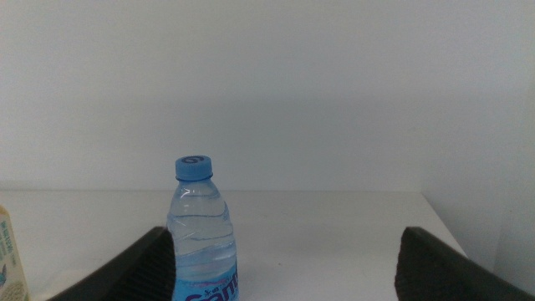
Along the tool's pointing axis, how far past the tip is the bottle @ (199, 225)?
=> 7.1 in
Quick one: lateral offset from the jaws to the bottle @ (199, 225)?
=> left: 2.6 in
